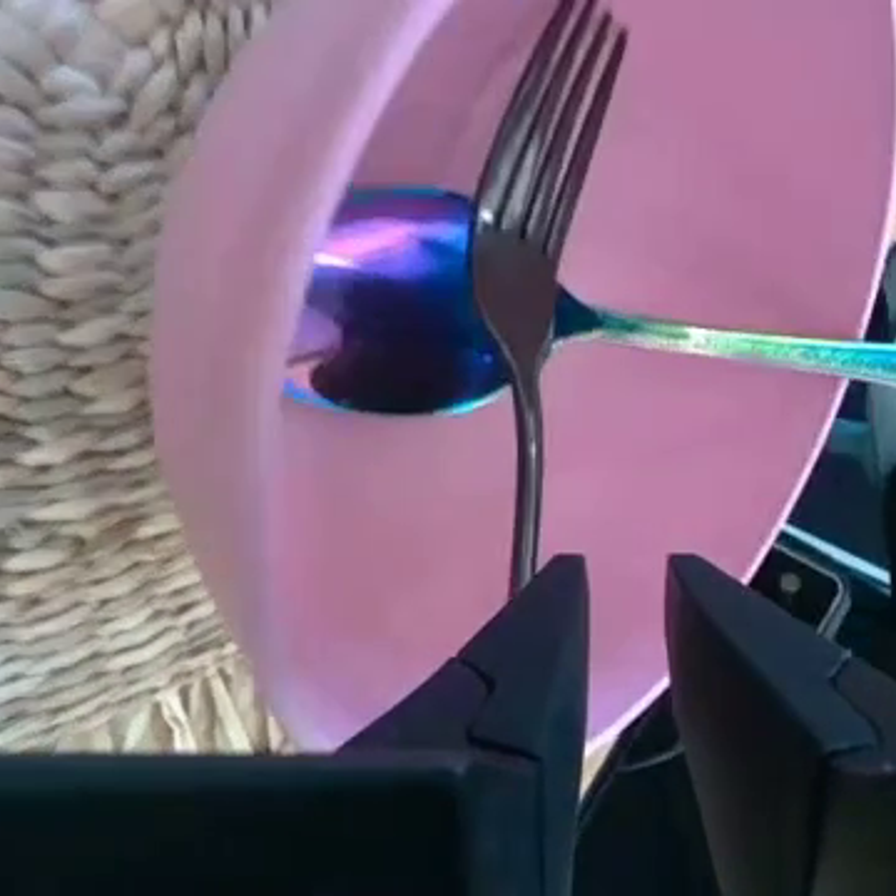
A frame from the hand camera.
> If the spoon near <755, 354> were pushed straight away from the fork near <533, 297>, which way would it move from the camera's view, right or left?
right
> If this photo were printed on thin paper, held up to a light and viewed from the back, on which side would the spoon near <755, 354> be: left or right?
left
